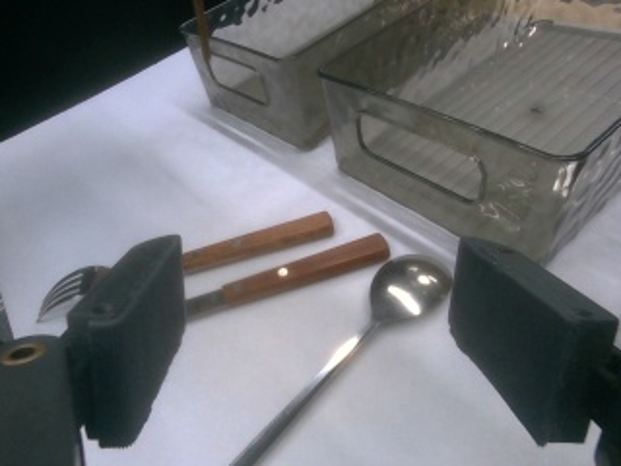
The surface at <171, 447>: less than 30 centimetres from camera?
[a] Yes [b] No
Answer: a
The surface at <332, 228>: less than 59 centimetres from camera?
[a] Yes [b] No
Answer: a
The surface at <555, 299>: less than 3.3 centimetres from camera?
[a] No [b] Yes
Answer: a
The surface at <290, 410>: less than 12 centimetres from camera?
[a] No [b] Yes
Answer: a
